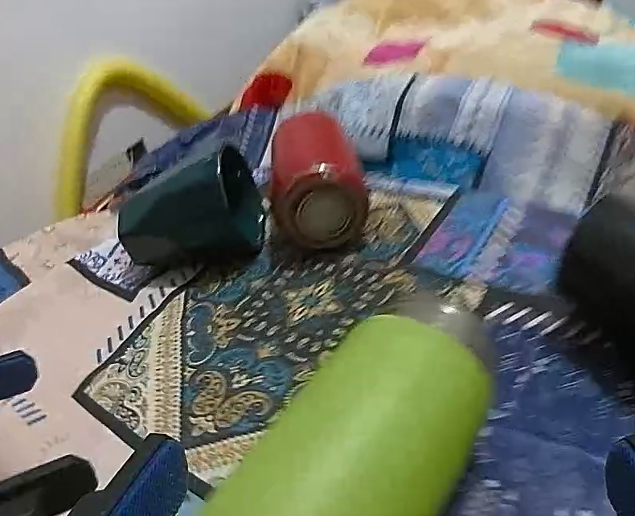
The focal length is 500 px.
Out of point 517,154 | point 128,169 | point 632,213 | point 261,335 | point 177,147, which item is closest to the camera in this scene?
point 632,213

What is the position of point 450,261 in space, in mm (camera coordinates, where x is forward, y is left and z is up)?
(277, -76, -2)

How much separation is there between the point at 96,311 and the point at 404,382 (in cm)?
24.8

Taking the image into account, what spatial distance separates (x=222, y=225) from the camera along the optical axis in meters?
0.292

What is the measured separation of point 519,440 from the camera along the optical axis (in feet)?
0.577

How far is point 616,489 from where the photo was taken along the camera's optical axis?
0.288 ft

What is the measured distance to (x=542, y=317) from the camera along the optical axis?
22.6 cm

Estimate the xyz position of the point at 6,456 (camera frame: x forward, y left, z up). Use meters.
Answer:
(0.230, 0.185, -0.106)

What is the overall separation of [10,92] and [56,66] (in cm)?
13.9

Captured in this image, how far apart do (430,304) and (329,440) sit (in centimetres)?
6.4

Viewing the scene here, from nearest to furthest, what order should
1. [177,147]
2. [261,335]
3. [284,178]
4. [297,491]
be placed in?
1. [297,491]
2. [261,335]
3. [284,178]
4. [177,147]

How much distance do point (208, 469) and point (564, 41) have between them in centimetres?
59.5

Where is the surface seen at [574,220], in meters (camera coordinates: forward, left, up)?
(0.284, -0.160, 0.026)

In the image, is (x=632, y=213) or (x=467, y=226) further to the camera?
(x=467, y=226)

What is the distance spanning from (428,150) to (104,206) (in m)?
0.440

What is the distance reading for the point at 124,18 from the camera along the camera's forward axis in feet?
3.907

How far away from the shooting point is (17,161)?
106.0 centimetres

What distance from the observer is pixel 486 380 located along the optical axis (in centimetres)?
15.9

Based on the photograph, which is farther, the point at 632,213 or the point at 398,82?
the point at 398,82

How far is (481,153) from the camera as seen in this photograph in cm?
47.2

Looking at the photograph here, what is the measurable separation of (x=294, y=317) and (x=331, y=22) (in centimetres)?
64.1

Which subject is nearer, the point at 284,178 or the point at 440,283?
the point at 440,283

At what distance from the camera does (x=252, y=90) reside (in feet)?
2.486
